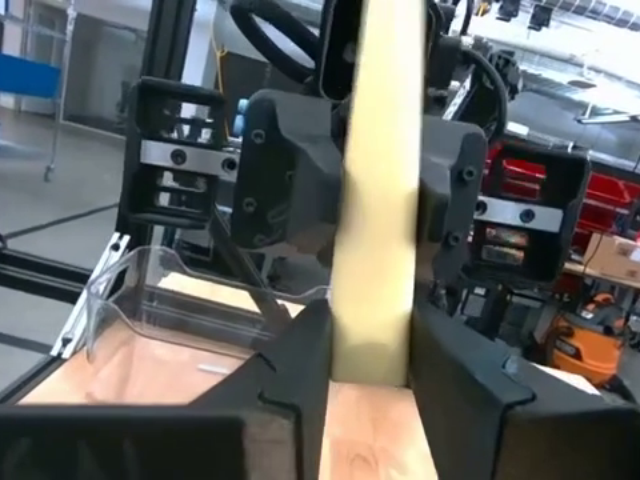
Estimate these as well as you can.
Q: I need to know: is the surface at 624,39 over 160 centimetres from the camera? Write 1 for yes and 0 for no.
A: 1
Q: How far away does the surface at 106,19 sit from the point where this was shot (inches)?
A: Roughly 182.1 inches.
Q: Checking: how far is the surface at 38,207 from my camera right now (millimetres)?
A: About 3276 millimetres.
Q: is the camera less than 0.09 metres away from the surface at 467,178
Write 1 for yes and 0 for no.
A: 0
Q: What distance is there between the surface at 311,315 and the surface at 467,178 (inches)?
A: My estimate is 3.7 inches.
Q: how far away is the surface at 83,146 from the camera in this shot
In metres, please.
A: About 5.309 metres.
